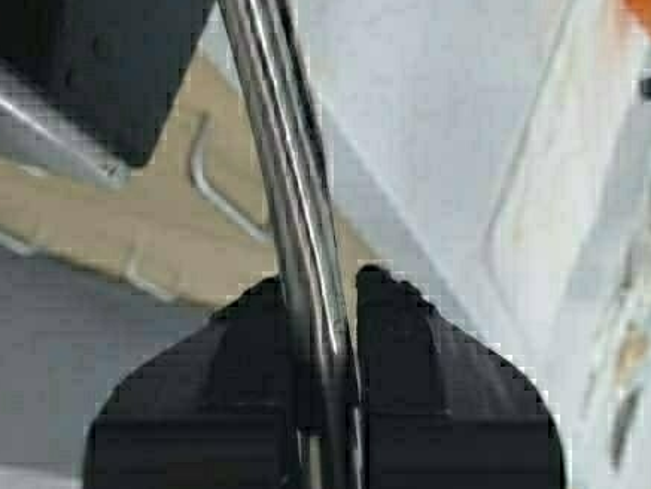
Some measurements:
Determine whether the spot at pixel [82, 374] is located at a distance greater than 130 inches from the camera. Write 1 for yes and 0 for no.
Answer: 0
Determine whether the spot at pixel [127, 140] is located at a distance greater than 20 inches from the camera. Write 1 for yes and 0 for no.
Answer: 0
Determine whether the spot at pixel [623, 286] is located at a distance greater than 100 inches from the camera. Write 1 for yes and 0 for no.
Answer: 0
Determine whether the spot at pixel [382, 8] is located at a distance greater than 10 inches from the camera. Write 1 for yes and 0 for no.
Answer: 1
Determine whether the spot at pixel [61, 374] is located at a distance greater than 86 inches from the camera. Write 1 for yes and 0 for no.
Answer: 0
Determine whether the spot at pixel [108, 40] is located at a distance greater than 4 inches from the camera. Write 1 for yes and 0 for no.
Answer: 1
